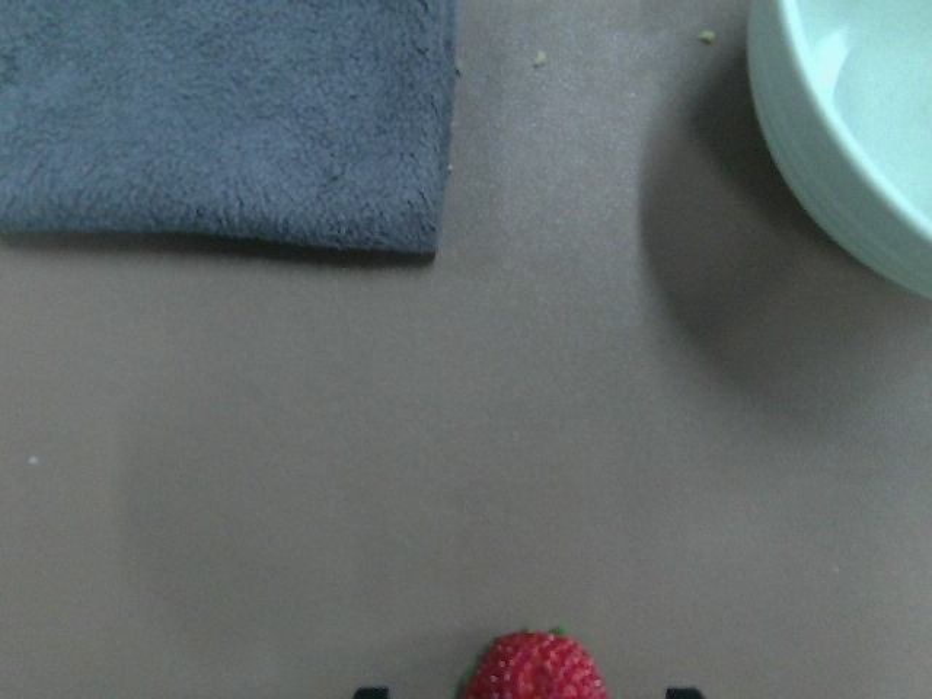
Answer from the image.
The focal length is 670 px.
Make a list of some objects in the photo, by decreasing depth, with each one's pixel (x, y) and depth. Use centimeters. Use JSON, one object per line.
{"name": "light green bowl", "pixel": [842, 89], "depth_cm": 17.6}
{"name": "blue towel", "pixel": [319, 123], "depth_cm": 16.8}

